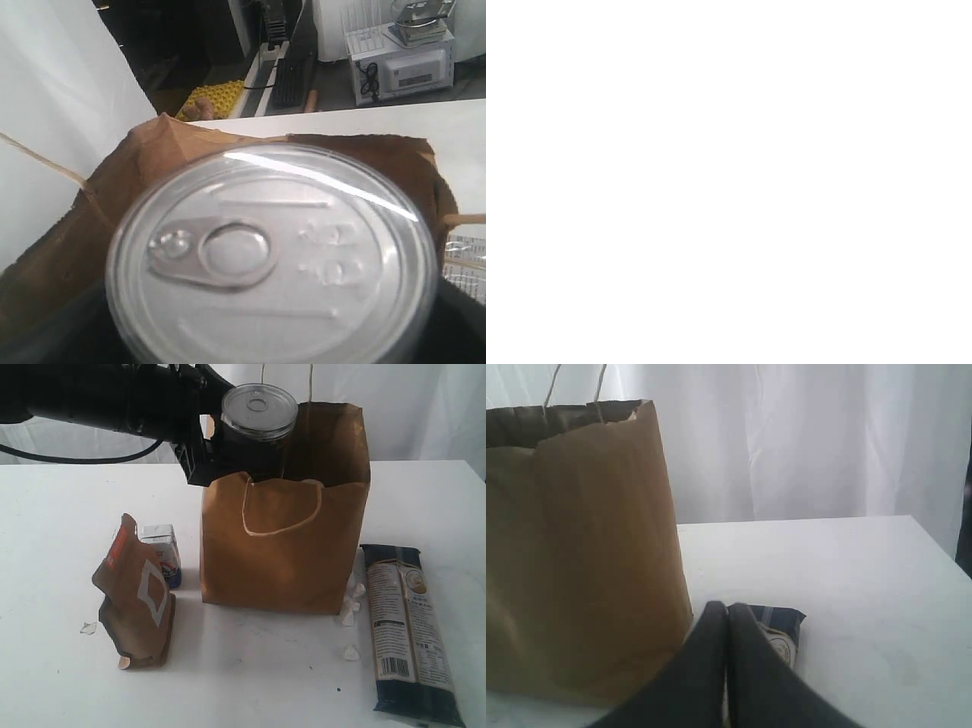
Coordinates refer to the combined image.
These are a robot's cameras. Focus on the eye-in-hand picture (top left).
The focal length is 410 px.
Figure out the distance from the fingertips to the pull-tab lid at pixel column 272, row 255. Around 34 mm, I'd say.
